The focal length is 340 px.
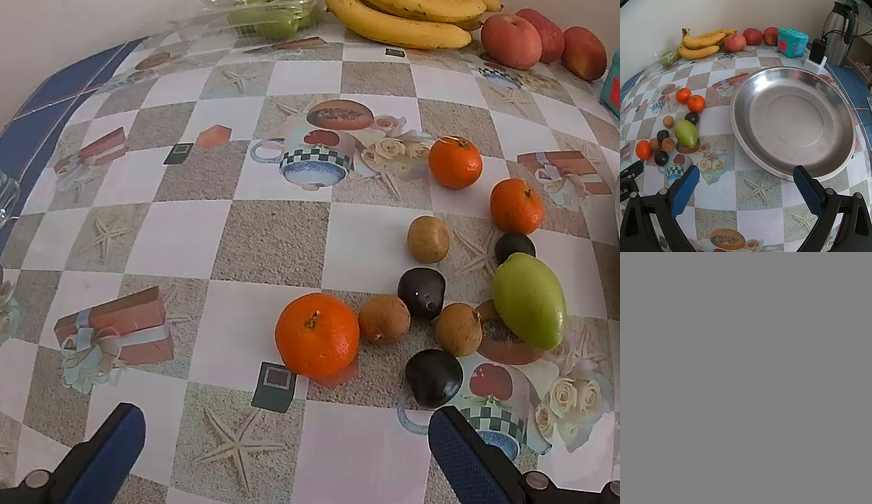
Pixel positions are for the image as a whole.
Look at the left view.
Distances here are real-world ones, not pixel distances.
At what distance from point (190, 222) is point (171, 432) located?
0.446 ft

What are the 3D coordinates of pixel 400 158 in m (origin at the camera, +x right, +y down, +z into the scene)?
(0.065, -0.069, 0.236)

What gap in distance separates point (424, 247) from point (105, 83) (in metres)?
0.454

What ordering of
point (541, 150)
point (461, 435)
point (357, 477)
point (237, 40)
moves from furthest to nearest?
point (237, 40)
point (541, 150)
point (357, 477)
point (461, 435)

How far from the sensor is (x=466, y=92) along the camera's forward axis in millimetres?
271

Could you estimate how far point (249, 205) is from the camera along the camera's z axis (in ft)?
0.737

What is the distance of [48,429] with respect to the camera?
15.4cm

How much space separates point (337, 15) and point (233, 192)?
0.264m

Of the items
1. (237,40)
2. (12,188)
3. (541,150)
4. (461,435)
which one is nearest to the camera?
(461,435)

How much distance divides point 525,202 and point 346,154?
128 mm

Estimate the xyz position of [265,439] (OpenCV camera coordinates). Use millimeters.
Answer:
(-21, 92, 150)

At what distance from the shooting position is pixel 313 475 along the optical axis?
138 millimetres

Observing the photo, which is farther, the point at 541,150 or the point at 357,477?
the point at 541,150

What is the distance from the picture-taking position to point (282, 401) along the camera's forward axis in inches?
6.25

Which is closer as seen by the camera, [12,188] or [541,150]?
[541,150]

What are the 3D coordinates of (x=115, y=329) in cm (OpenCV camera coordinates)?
(-12.3, 4.6, 18.6)

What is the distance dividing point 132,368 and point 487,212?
0.247 meters

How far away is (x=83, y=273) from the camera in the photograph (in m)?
0.211

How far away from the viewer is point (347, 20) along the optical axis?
0.320 metres

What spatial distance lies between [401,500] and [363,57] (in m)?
0.364

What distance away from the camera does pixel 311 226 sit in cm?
21.1

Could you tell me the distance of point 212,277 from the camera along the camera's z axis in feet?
0.651

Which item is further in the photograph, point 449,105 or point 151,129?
point 151,129
